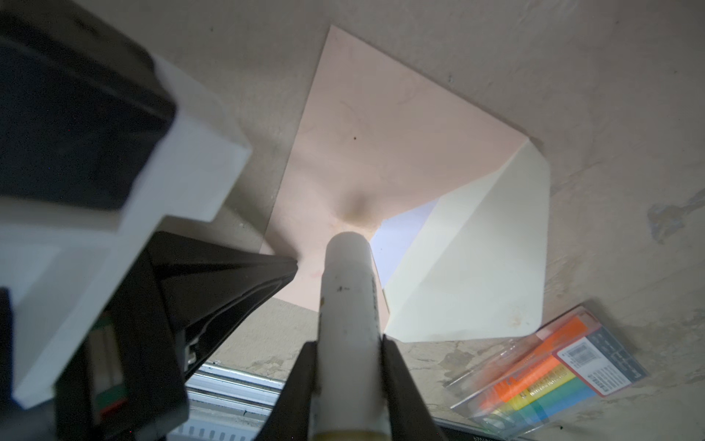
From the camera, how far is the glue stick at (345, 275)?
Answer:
Maybe 10.1cm.
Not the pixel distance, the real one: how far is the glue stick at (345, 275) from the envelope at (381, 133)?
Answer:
About 7.2cm apart.
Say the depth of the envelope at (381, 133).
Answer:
About 13.0cm from the camera.
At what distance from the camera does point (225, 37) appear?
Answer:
That's 11.2cm.
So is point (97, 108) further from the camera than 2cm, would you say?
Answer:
yes
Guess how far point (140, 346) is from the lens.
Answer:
Looks like 8.4cm.
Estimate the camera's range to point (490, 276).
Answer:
I'd say 17.5cm.
